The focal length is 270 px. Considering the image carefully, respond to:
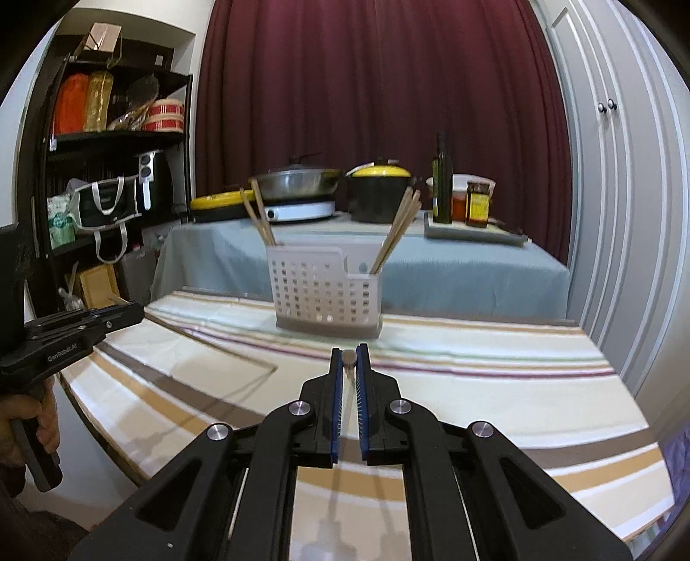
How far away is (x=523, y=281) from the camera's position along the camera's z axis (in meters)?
0.524

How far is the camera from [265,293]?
28.72 inches

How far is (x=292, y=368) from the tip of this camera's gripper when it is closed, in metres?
0.247

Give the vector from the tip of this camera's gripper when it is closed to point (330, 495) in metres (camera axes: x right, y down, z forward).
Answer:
(-0.017, 0.138, 0.047)

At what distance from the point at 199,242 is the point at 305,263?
0.594 metres

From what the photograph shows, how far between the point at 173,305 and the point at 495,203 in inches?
46.48

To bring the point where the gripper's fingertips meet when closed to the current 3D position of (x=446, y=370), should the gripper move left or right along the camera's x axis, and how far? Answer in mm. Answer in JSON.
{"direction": "right", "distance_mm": 132}

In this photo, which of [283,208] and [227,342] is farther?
[283,208]

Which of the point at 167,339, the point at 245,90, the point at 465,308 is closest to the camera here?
the point at 167,339

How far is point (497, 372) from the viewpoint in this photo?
1.036 ft

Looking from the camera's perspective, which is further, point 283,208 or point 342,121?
point 342,121

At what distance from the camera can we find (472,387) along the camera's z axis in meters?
0.296

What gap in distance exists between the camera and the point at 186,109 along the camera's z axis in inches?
35.12

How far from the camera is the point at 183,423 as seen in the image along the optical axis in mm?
239

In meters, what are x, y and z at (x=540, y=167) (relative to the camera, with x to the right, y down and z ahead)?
(0.690, -0.447, 0.690)

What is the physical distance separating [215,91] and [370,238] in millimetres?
1227

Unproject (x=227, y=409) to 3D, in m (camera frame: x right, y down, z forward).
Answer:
(-0.145, 0.141, 0.270)

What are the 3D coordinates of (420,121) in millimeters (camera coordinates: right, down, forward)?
(294, -699, 903)

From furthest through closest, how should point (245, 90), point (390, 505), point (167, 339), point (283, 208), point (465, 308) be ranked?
point (245, 90) → point (283, 208) → point (465, 308) → point (167, 339) → point (390, 505)

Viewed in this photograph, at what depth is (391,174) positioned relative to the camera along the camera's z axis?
69.6 centimetres

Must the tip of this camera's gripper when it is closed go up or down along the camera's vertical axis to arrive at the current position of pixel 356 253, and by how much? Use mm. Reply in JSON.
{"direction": "up", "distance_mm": 98}

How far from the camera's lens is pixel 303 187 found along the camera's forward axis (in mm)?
743

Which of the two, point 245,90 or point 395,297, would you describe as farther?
point 245,90

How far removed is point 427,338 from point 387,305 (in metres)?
0.224

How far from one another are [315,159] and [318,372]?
3.410 feet

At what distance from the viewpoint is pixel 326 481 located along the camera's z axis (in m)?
0.191

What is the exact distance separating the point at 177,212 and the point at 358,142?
2.972 ft
